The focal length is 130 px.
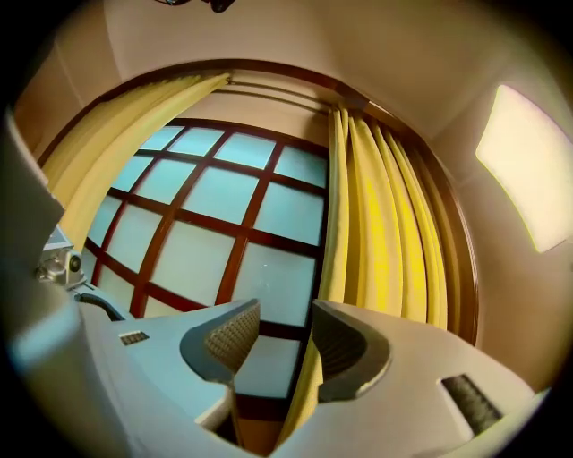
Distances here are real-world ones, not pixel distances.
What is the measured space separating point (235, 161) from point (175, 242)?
39.3 centimetres

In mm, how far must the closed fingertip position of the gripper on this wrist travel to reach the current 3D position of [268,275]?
298

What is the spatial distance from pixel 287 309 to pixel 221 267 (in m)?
0.231

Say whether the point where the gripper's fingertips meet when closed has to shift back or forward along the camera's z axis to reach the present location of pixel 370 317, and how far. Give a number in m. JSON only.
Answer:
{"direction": "back", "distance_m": 0.045}

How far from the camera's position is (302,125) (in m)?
0.717

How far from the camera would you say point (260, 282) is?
0.375 m

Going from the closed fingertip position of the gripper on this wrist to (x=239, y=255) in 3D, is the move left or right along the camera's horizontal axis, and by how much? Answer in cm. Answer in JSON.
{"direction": "left", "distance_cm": 14.2}

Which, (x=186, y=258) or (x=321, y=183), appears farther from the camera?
(x=321, y=183)

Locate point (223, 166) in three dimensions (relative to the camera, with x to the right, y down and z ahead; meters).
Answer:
(-0.269, -0.258, 0.494)

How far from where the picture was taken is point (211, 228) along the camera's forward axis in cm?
40.0

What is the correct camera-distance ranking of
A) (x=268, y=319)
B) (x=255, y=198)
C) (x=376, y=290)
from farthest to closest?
(x=255, y=198) → (x=268, y=319) → (x=376, y=290)

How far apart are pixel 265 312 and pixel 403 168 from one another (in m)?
0.757

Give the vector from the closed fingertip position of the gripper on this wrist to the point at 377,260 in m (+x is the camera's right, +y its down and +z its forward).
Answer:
(0.205, 0.017, 0.160)

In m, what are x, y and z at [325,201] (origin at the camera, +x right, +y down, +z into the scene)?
(0.148, -0.113, 0.530)

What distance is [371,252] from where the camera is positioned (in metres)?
0.268

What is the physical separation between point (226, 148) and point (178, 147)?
0.259m

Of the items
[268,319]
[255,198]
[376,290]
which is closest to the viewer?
[376,290]

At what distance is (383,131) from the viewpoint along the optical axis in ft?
1.866

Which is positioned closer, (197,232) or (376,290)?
(376,290)

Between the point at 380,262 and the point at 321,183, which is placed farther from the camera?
the point at 321,183

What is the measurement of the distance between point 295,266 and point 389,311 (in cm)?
27.8

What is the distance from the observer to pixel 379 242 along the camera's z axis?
0.938 feet

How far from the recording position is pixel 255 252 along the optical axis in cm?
40.4

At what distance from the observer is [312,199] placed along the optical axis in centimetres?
52.1

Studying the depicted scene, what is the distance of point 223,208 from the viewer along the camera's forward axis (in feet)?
1.423

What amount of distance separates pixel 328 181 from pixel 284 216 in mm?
283

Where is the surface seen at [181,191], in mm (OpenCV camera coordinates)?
(-404, -142, 419)
